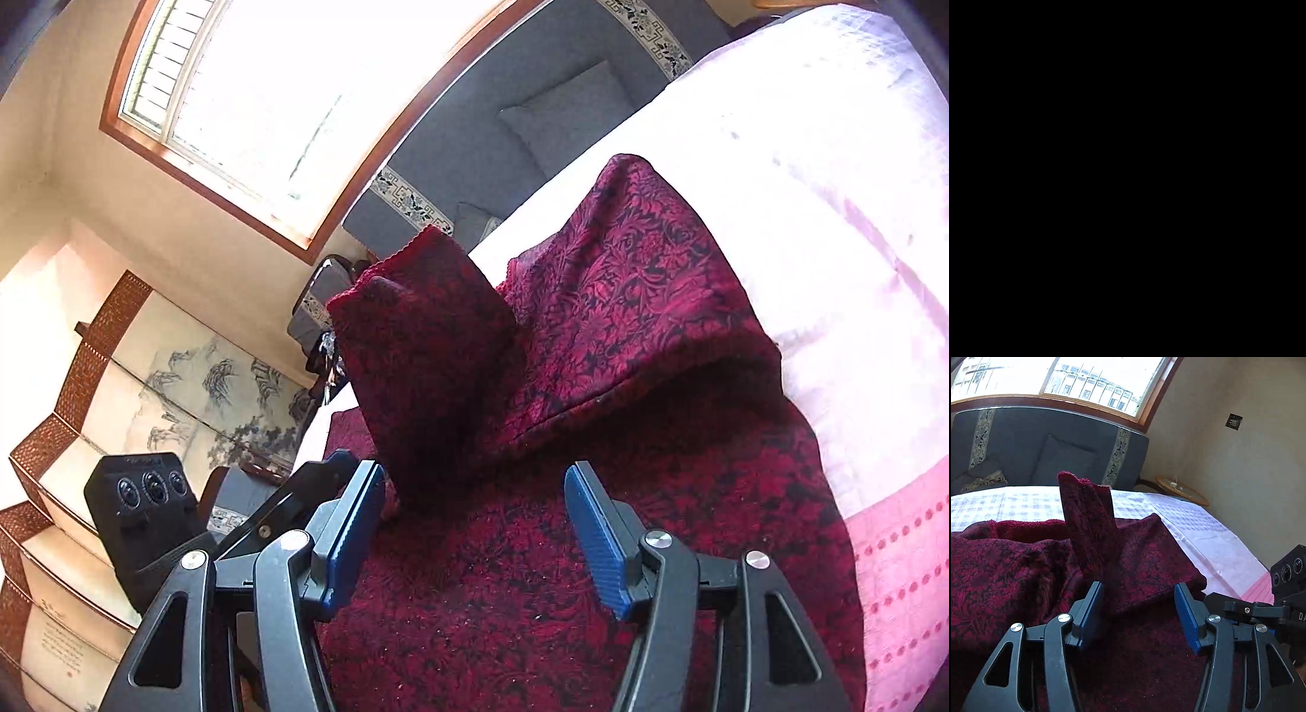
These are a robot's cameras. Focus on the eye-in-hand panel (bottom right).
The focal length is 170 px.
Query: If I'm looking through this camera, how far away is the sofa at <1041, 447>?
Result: About 85.9 centimetres.
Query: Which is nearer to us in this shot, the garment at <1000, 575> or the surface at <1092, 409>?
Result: The garment at <1000, 575> sits closer.
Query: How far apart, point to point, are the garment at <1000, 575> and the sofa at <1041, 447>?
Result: ~102.7 centimetres
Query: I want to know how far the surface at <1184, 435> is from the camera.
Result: Approximately 160.9 centimetres.
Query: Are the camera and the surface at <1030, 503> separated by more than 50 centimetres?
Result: No.
